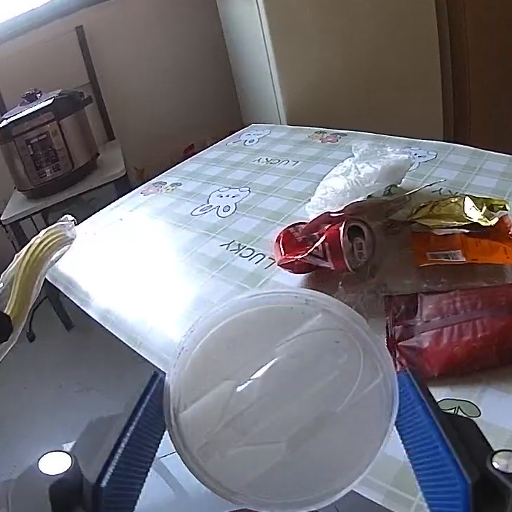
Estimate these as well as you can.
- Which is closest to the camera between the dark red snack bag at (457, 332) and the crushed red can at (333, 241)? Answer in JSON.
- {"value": "dark red snack bag"}
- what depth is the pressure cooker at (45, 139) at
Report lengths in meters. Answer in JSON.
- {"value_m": 0.954}
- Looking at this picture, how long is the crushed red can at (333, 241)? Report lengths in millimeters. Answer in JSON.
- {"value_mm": 104}
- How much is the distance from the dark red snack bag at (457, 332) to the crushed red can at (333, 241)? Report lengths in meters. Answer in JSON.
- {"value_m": 0.139}
